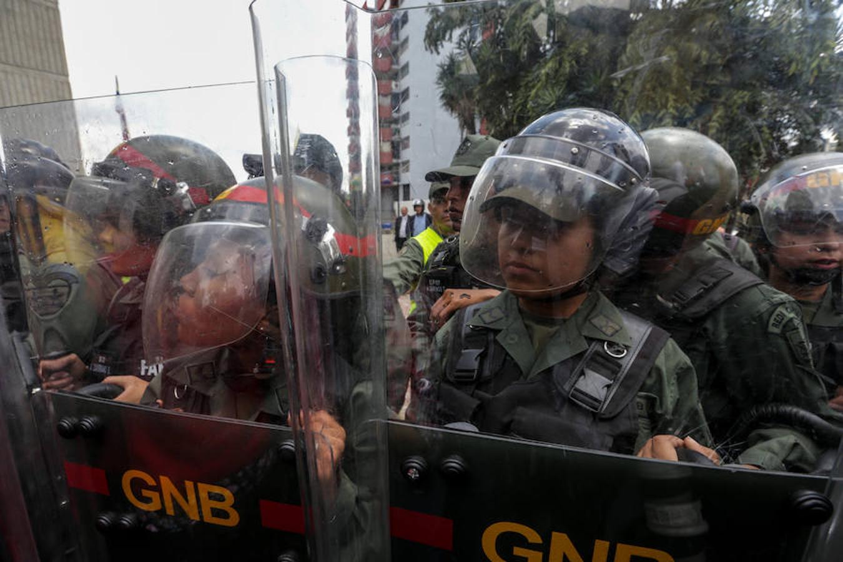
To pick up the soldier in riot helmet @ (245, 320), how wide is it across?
I'd put it at 0.428 meters.
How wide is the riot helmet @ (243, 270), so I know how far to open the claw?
About 0.266 meters across.
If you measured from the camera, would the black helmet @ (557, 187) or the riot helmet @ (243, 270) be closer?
The closer one is the black helmet.
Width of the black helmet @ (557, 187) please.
That'd be about 0.298 meters.
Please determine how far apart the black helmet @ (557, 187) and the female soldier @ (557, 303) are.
~0.194 meters
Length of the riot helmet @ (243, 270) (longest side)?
around 0.398 meters
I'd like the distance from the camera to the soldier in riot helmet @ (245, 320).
1.016 meters or so.
